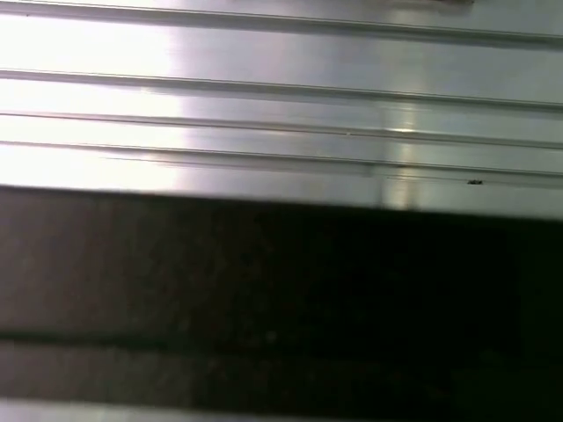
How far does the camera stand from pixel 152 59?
19.8 centimetres

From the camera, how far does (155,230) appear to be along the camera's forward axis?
13.3 cm

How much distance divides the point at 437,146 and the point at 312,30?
9.8 cm

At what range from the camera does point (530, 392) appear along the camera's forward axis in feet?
0.439

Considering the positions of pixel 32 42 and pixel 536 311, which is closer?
pixel 536 311

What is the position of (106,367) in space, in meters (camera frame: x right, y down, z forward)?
(-0.066, 0.058, 0.131)

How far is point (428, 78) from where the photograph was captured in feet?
0.655

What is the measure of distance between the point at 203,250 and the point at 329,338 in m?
0.058

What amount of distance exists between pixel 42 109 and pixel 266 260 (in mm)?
167

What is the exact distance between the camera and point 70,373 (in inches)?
5.30

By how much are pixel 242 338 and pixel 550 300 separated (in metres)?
0.120

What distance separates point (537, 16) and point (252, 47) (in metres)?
0.165

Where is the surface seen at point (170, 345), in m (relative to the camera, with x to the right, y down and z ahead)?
(-0.041, 0.049, 0.130)

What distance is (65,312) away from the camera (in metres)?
0.130

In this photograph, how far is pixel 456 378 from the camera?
0.132 metres

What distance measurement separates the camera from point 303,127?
0.202 metres

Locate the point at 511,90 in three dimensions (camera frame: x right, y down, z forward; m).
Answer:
(0.135, -0.072, 0.201)

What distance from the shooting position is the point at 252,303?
0.131 meters

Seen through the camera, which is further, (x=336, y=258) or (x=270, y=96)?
(x=270, y=96)

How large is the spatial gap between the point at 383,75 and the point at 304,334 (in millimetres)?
151

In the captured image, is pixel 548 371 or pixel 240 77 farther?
pixel 240 77
